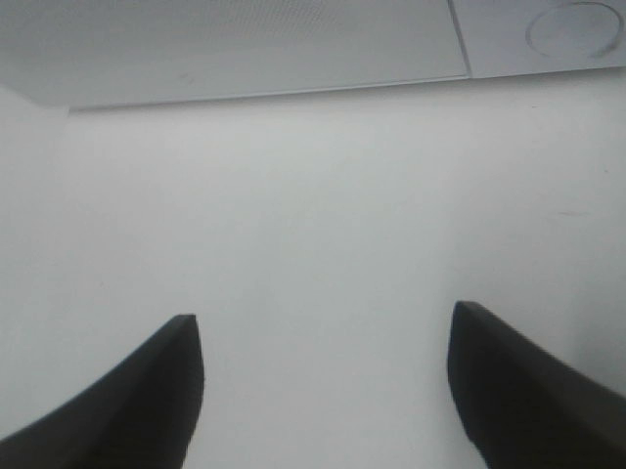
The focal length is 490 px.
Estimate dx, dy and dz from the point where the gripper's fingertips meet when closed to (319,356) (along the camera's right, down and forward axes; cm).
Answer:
(0.3, 3.9, 12.7)

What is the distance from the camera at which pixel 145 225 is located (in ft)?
1.063

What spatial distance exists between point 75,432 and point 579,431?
7.2 centimetres

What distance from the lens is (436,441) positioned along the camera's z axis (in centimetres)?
21.5

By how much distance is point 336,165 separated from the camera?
0.285m

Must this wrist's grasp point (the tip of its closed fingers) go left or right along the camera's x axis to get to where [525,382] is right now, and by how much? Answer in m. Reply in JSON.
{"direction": "right", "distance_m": 0.038}

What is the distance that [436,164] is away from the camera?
26.3 cm

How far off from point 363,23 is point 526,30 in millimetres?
70

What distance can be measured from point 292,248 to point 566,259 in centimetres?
13.7

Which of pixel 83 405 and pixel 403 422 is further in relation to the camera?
pixel 403 422

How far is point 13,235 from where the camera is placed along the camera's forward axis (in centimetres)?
37.2

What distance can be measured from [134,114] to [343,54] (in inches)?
7.57

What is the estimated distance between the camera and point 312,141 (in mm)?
298

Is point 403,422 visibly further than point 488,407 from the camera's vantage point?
Yes

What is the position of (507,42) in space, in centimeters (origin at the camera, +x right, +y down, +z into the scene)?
(8.4, -7.6, 21.4)

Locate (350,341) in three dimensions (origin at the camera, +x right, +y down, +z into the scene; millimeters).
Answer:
(19, 62, 245)

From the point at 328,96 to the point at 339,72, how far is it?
3.9cm

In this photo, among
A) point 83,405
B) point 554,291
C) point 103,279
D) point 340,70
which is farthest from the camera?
point 103,279

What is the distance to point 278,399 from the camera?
0.248m

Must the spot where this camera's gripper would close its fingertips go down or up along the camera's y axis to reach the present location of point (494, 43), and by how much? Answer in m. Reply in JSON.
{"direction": "up", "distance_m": 0.108}

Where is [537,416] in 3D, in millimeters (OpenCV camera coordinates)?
(37, 33, 81)

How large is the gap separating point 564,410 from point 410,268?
169mm

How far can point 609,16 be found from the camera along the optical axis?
18.8 cm

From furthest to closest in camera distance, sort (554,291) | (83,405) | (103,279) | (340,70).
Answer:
(103,279)
(340,70)
(554,291)
(83,405)

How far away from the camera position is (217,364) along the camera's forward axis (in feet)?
0.878

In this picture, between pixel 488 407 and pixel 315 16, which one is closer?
pixel 488 407

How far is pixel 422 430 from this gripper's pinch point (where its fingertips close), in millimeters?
127
